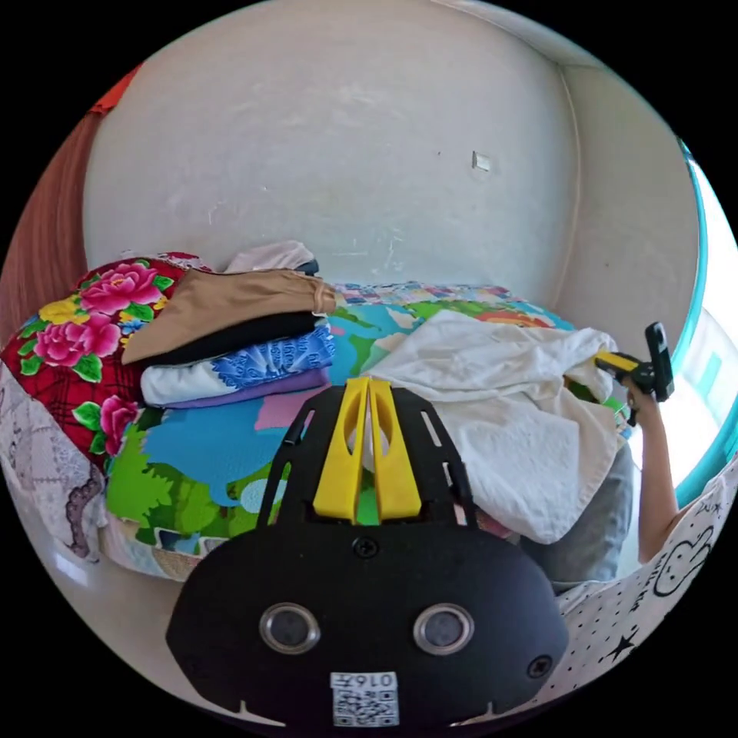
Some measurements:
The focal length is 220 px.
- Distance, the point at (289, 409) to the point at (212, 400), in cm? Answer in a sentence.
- The real-world distance between the point at (289, 409) and the point at (212, 400) is approximately 16.3 cm.
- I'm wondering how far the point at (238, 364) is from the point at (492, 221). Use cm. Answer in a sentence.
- A straight line from the point at (492, 221) to the point at (238, 364) would be 150.5 cm long.
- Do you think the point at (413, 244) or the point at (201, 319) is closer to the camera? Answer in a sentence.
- From the camera's viewpoint, the closer of the point at (413, 244) and the point at (201, 319) is the point at (201, 319).
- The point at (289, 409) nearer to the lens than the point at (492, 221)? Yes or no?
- yes
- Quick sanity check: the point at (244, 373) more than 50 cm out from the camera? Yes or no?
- no
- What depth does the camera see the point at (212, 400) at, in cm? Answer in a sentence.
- As far as I can tell, the point at (212, 400) is 35.9 cm from the camera.
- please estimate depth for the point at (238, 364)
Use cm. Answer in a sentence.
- Measured from the camera, the point at (238, 364) is 33.4 cm away.
